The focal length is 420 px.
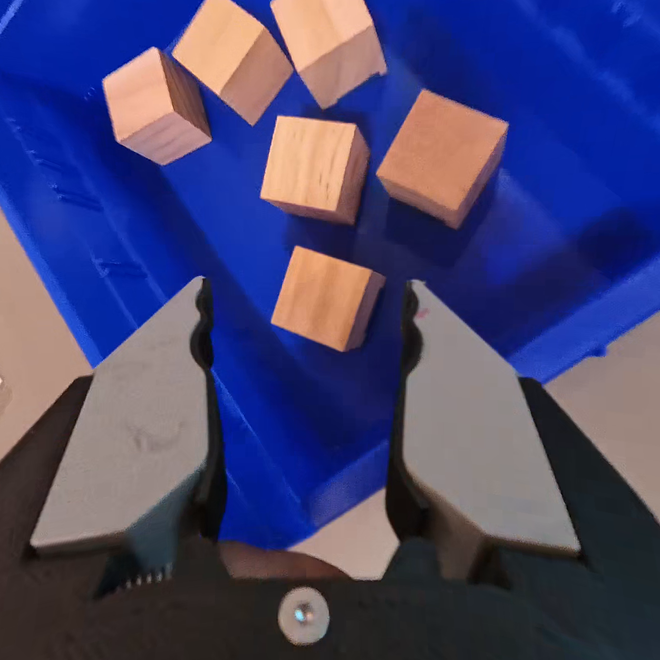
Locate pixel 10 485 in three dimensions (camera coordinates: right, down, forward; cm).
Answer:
(-5.1, 2.5, 6.6)

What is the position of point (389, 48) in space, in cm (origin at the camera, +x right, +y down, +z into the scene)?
(3.0, -14.8, 22.1)

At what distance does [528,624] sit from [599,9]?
16.9 cm

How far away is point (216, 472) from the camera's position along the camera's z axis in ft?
0.24

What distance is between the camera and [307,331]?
19.6 cm

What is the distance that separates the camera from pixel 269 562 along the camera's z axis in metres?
0.08

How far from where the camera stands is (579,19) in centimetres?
14.4

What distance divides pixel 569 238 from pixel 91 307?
212 mm

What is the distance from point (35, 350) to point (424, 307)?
1.016 ft

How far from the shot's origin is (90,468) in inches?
2.75

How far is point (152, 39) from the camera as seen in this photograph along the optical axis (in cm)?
25.0

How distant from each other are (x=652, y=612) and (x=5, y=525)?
8.9 cm

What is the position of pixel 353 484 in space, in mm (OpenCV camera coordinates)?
(9, 65, 182)

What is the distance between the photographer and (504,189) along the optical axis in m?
0.21

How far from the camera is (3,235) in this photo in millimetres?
311

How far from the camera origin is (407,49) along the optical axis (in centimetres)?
21.8
